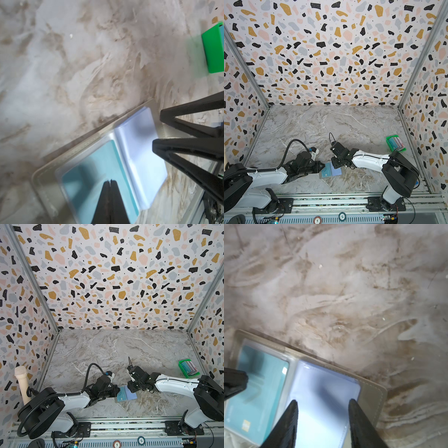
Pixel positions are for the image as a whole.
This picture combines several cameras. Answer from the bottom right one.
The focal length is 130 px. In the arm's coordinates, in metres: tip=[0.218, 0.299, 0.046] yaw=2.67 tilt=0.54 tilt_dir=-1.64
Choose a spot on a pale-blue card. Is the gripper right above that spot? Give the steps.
Pale-blue card: at (325, 382)
Spot straight below the gripper: (328, 392)
Offset right in the picture ≈ -0.003 m
Offset up in the picture ≈ 0.008 m
Picture right, in the arm's axes = (cos(yaw), sin(yaw)) = (cos(2.67), sin(2.67)) = (-0.891, 0.454)
Picture up, in the arm's axes = (-sin(yaw), cos(yaw)) = (-0.454, -0.891)
Move = offset right × picture right + offset up × picture up = -0.003 × (-0.891, 0.454) + 0.008 × (-0.454, -0.891) = (-0.001, -0.008) m
Goal = tip + move = (0.218, 0.299) + (-0.001, -0.008) = (0.217, 0.291) m
Length of the move = √((-0.001)² + (-0.008)²) = 0.008 m
Lined up (within 0.02 m)? 0.008 < 0.02, so yes
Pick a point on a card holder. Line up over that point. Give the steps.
Card holder: at (372, 398)
Spot straight below the gripper: (328, 392)
Offset right in the picture ≈ 0.040 m
Offset up in the picture ≈ -0.003 m
Picture right, in the arm's axes = (cos(yaw), sin(yaw)) = (cos(2.67), sin(2.67)) = (-0.891, 0.454)
Picture up, in the arm's axes = (-sin(yaw), cos(yaw)) = (-0.454, -0.891)
Move = offset right × picture right + offset up × picture up = 0.040 × (-0.891, 0.454) + (-0.003) × (-0.454, -0.891) = (-0.034, 0.021) m
Goal = tip + move = (0.218, 0.299) + (-0.034, 0.021) = (0.184, 0.320) m
Length of the move = √((-0.034)² + 0.021²) = 0.040 m
Lined up already (within 0.02 m)? 0.040 ≥ 0.02, so no
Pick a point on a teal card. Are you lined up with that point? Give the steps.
Teal card: at (263, 382)
Spot straight below the gripper: (328, 392)
Offset right in the picture ≈ -0.069 m
Offset up in the picture ≈ 0.005 m
Picture right, in the arm's axes = (cos(yaw), sin(yaw)) = (cos(2.67), sin(2.67)) = (-0.891, 0.454)
Picture up, in the arm's axes = (-sin(yaw), cos(yaw)) = (-0.454, -0.891)
Move = offset right × picture right + offset up × picture up = -0.069 × (-0.891, 0.454) + 0.005 × (-0.454, -0.891) = (0.059, -0.036) m
Goal = tip + move = (0.218, 0.299) + (0.059, -0.036) = (0.277, 0.263) m
Length of the move = √(0.059² + (-0.036)²) = 0.069 m
Lined up (within 0.02 m)? 0.069 ≥ 0.02, so no
